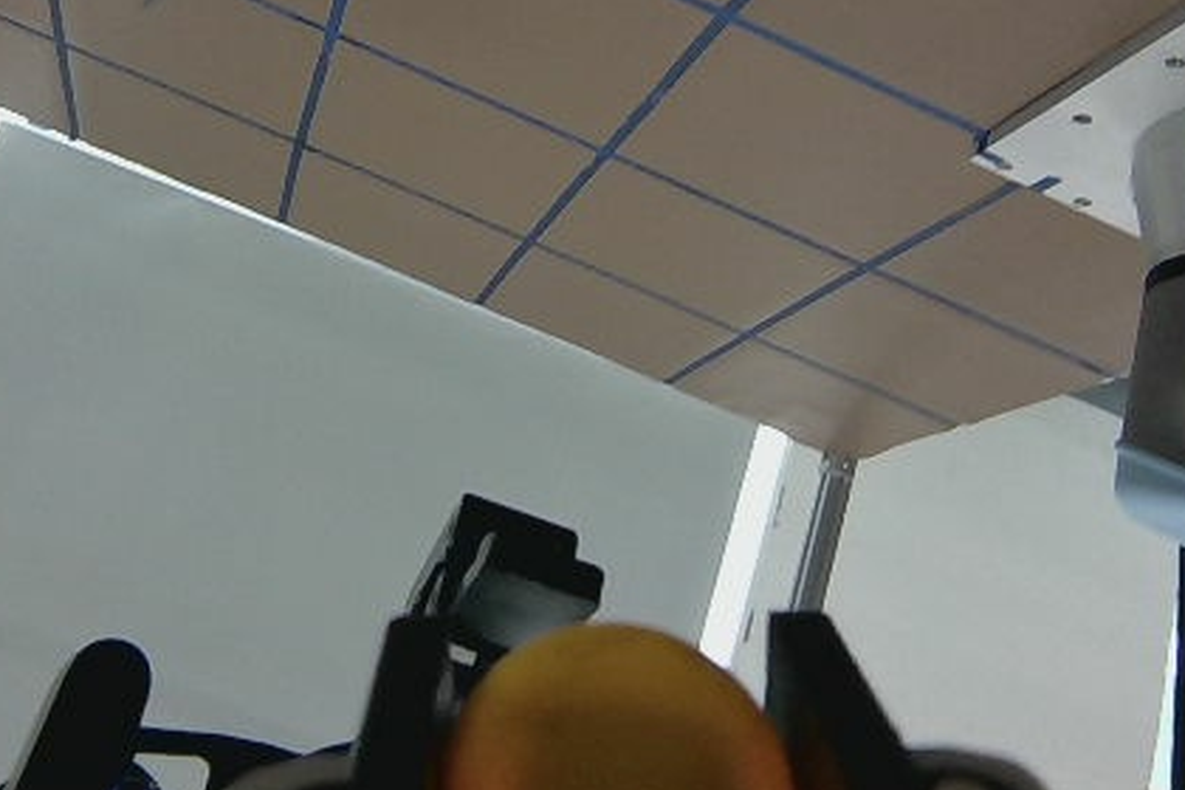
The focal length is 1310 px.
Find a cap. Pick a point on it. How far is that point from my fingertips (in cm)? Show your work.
Where the fingertips would meet: at (607, 692), depth ≈ 16.0 cm
Cap: at (619, 771), depth ≈ 13.4 cm
Ahead = object depth − fingertip depth = 13.4 − 16.0 = -2.6 cm
Right of the fingertips ≈ -0.1 cm
Down from the fingertips ≈ -0.1 cm
Total distance = √(ahead² + right² + down²) = √((-2.6)² + (-0.1)² + (-0.1)²) = 2.6 cm
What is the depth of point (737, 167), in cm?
101.1
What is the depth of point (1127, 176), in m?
0.835
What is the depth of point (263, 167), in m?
1.324
